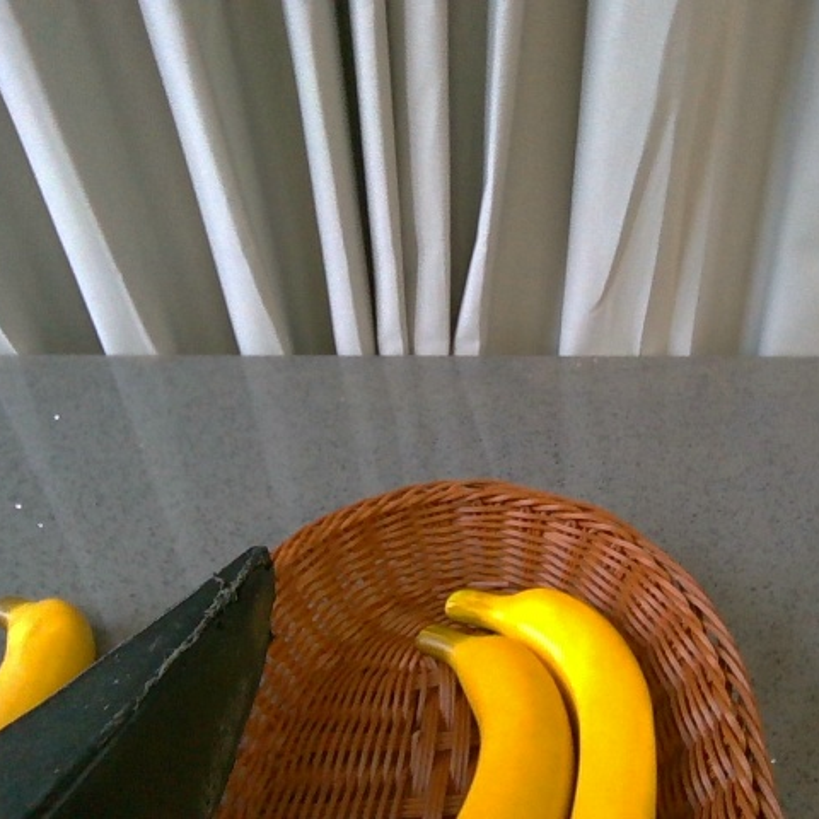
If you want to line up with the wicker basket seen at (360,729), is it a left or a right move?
Left, I think.
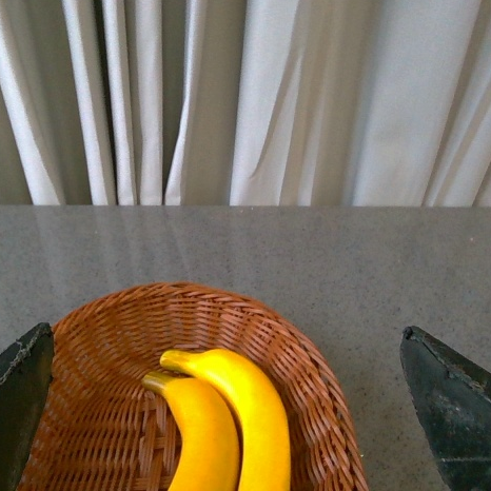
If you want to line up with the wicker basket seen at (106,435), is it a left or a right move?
Left, I think.
